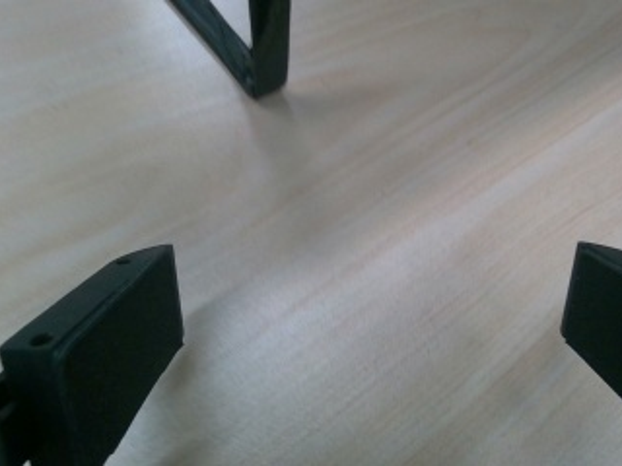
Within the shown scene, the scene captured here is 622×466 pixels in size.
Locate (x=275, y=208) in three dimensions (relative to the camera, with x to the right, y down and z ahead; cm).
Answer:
(-1.3, -0.9, 15.1)

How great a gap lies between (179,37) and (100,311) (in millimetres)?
155

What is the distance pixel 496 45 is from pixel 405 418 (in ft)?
0.593

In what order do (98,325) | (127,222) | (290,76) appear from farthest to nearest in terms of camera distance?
(290,76), (127,222), (98,325)

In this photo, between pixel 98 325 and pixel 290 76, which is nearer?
pixel 98 325

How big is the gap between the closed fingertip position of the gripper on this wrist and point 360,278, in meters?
0.030

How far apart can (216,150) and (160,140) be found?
0.069ft

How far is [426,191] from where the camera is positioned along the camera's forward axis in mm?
161

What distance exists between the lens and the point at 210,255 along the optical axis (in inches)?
5.56

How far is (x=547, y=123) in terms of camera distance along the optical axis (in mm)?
183

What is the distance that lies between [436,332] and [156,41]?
0.540 ft

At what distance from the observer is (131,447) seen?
11.4 centimetres

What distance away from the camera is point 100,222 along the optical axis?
0.143 meters

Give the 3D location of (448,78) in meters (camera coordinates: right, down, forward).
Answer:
(0.063, -0.071, 0.190)

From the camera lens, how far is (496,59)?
7.86 inches

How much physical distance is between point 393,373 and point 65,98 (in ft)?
0.516

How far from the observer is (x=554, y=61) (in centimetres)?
20.3

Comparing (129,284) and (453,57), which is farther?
(453,57)

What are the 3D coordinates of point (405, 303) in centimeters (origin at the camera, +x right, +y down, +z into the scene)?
(3.1, 2.4, 13.9)

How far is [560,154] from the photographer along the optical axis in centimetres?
17.5

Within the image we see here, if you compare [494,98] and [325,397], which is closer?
[325,397]

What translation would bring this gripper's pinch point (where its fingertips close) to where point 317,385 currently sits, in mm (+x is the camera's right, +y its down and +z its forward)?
(-13, 38, 12)

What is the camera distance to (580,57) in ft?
0.679

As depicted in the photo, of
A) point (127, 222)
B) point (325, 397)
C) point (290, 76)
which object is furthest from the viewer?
point (290, 76)

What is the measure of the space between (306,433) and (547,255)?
0.349 feet

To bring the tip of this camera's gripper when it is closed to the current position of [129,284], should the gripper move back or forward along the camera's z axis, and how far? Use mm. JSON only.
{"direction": "back", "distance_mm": 36}

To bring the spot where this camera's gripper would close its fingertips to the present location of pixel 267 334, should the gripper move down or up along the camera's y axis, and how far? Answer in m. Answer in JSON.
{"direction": "down", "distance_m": 0.024}
